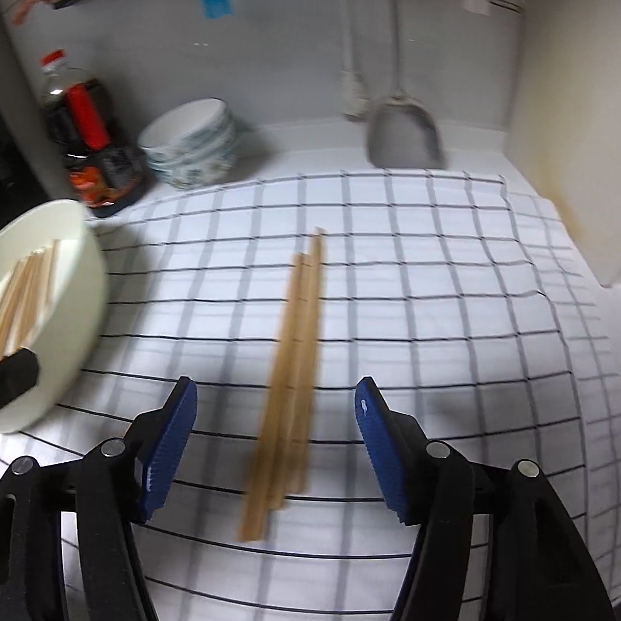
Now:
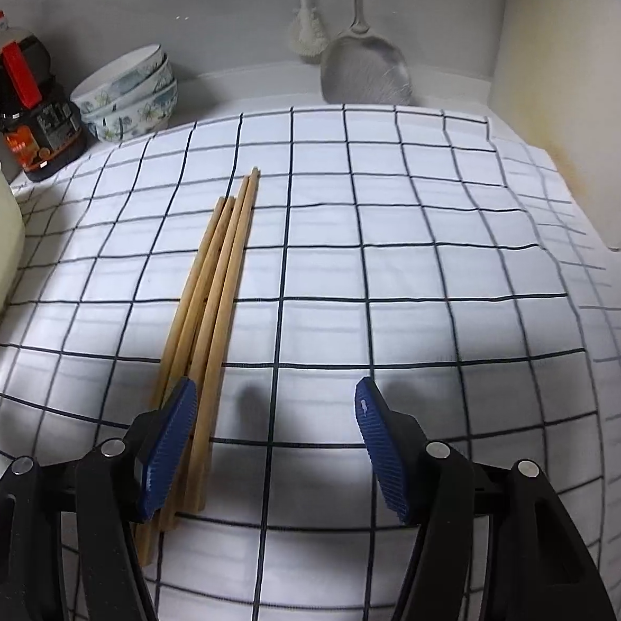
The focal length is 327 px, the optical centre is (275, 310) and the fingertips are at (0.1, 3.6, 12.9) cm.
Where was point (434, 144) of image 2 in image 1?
[460, 205]
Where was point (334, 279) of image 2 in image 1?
[387, 325]
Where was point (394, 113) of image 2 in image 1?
[429, 177]
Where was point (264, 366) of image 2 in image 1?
[341, 389]
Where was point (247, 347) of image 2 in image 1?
[328, 375]
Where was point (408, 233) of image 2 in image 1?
[440, 287]
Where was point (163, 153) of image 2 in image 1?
[234, 207]
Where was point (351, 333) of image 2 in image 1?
[401, 364]
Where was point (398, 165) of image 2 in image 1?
[432, 226]
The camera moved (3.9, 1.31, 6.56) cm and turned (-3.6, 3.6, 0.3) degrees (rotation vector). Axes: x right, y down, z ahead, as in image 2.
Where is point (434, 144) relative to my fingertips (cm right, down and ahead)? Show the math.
In image 1: (460, 205)
Lens distortion: too large to triangulate
Depth ≈ 23.5 cm
Right of the camera ≈ 14.0 cm
Down from the camera ≈ -14.6 cm
From the fingertips = (right, down, depth) − fingertips = (14.0, -14.6, 23.5) − (0.1, 3.6, 12.9) = (13.9, -18.2, 10.6) cm
Would the fingertips close on that exact spot? no
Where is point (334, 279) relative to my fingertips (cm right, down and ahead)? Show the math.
In image 1: (387, 325)
Lens distortion: too large to triangulate
Depth ≈ 18.5 cm
Right of the camera = (x − centre x) × depth / focal length = (334 − 275) × 18.5 / 327 = 3.3 cm
Down from the camera = (y − centre y) × depth / focal length = (279 − 310) × 18.5 / 327 = -1.8 cm
From the fingertips = (right, down, depth) − fingertips = (3.3, -1.8, 18.5) − (0.1, 3.6, 12.9) = (3.2, -5.4, 5.6) cm
Would the fingertips close on that exact spot? no
